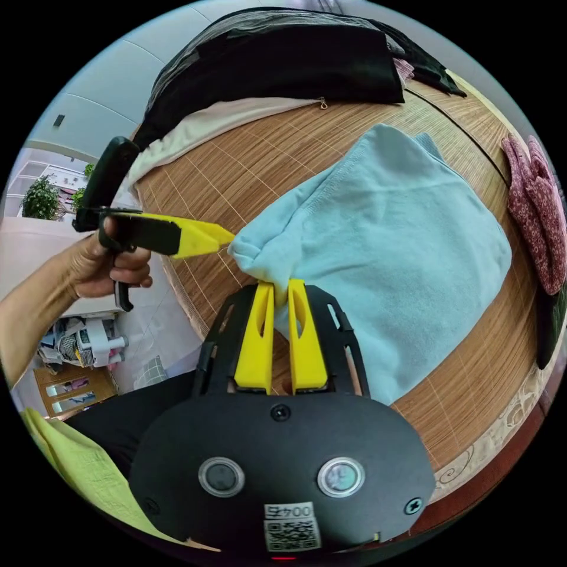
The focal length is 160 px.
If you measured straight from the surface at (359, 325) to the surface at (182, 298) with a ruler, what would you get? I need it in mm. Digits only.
335
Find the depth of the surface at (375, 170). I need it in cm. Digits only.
16.8
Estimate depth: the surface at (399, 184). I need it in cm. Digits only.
16.5
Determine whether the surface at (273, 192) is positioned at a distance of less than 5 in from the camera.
No
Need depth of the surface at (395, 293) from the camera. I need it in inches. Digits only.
6.6
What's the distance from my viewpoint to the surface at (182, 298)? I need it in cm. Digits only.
31.3
